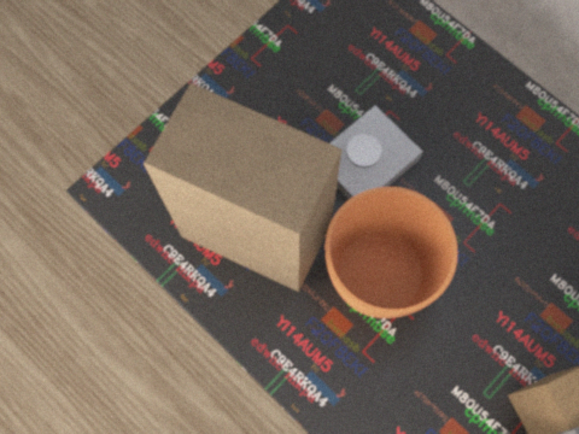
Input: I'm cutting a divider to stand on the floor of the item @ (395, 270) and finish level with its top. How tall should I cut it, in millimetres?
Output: 109 mm
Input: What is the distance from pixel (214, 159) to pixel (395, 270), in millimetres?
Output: 312 mm
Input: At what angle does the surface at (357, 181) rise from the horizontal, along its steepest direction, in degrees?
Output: 0°
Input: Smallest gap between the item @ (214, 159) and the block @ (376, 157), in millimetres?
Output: 40 mm
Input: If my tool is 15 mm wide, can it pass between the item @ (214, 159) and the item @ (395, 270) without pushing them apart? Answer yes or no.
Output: no
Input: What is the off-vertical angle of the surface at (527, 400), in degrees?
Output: 0°
